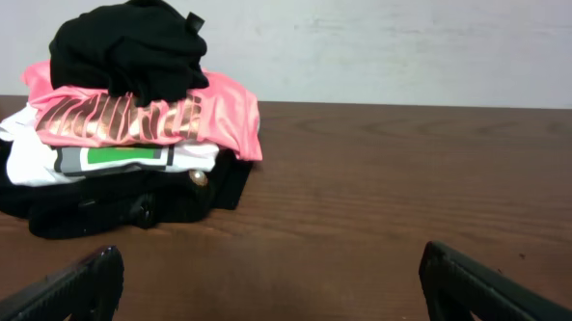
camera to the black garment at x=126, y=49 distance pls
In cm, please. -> 29.3
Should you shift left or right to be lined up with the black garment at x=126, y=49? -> left
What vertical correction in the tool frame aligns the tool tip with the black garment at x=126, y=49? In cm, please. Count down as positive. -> -2.6
